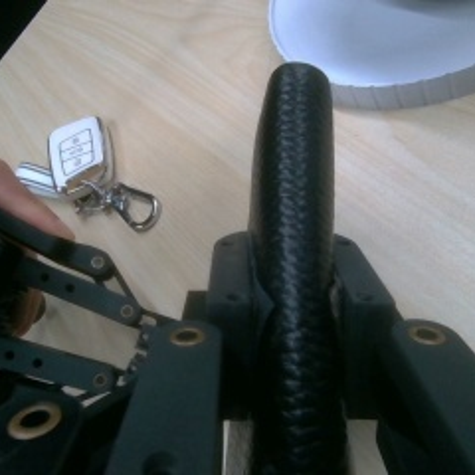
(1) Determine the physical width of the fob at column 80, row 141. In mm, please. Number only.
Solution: 39
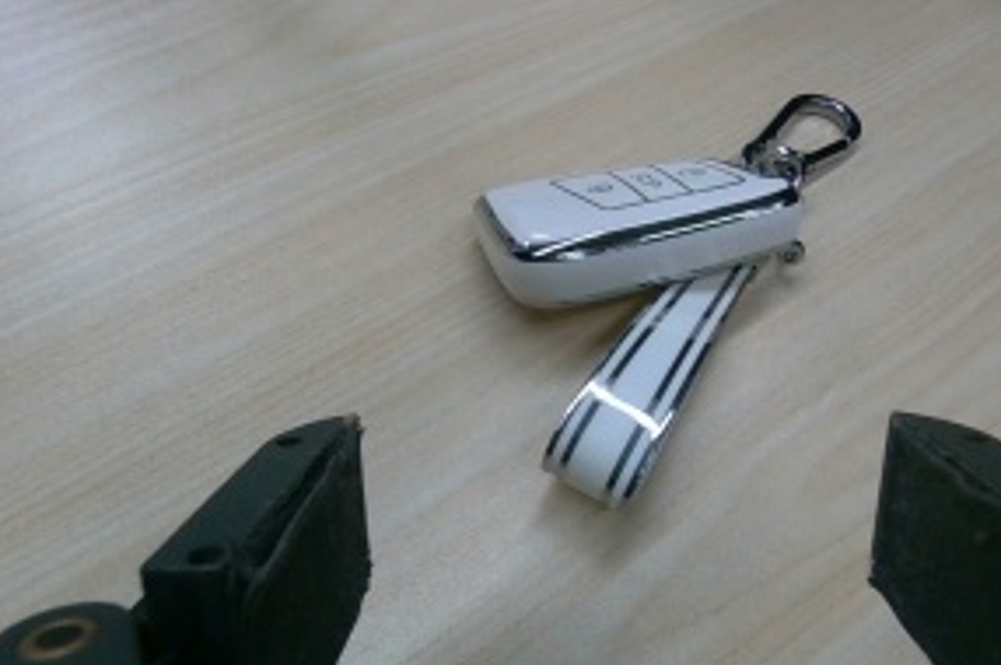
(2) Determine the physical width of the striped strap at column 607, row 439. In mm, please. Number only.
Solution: 16
